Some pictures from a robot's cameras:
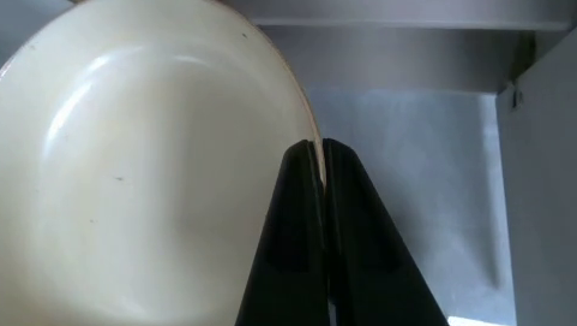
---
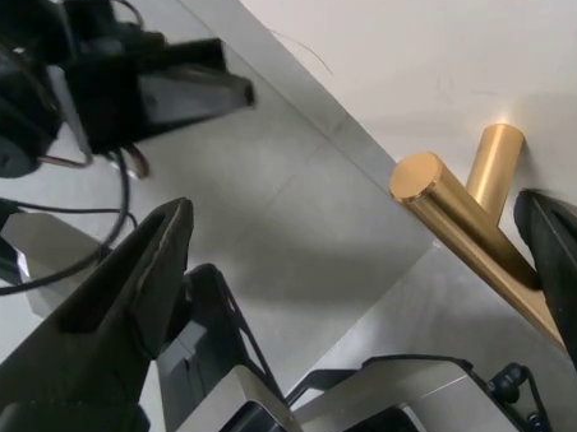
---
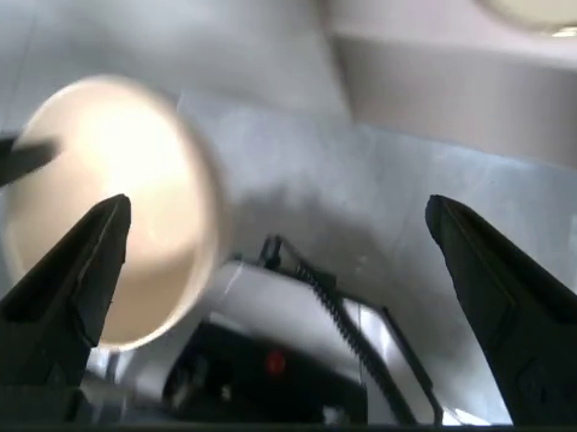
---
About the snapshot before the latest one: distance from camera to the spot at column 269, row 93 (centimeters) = 55.6
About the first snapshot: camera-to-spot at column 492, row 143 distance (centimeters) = 77.5
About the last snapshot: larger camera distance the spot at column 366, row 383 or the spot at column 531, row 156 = spot at column 531, row 156
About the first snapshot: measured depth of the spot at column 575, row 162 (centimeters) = 39.4
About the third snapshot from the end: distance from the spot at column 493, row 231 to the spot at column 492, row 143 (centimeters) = 17.2
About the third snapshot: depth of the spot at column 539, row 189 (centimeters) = 72.7
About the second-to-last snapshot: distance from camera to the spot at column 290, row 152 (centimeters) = 63.4
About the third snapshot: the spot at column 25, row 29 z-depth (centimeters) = 54.5
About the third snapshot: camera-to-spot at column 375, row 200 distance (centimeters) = 79.2
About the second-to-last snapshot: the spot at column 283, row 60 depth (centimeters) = 53.1
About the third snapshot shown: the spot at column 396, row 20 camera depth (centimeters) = 38.5
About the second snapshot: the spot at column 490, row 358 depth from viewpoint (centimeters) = 72.0
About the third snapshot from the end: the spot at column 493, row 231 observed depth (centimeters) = 76.5
